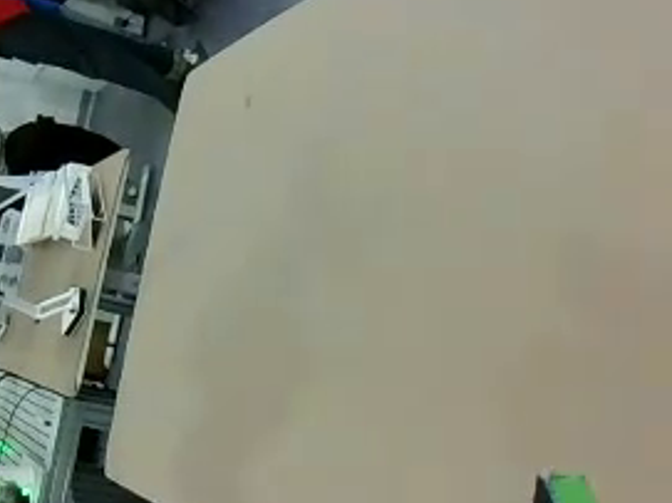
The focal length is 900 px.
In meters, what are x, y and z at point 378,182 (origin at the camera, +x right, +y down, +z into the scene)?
(0.037, -0.060, 0.778)

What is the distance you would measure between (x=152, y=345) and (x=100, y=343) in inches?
36.69

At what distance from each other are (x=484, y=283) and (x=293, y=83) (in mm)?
430

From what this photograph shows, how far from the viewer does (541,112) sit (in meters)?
0.615

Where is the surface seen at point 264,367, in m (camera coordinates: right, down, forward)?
(-0.069, 0.114, 0.872)

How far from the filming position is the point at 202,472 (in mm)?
934

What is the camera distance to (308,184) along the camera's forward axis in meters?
0.891

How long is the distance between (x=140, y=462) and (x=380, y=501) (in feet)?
1.686

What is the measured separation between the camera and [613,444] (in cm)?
49.1

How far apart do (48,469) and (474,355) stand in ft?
5.451

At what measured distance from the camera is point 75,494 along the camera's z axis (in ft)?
6.903

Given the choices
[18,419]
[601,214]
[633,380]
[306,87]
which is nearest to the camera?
[633,380]

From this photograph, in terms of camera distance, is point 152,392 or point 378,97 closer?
point 378,97

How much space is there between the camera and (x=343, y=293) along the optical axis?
780 mm

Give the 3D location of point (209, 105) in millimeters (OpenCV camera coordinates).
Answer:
(-169, -198, 1191)

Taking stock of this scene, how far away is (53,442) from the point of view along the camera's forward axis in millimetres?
2023

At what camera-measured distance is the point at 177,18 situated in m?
4.183

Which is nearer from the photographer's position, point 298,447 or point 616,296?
point 616,296

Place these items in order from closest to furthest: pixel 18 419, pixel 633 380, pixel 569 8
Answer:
pixel 633 380, pixel 569 8, pixel 18 419

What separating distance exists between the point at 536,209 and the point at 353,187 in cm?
24.9

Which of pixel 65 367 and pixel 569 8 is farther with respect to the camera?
pixel 65 367

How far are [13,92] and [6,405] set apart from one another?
2.481m

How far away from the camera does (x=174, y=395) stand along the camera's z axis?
1.048m
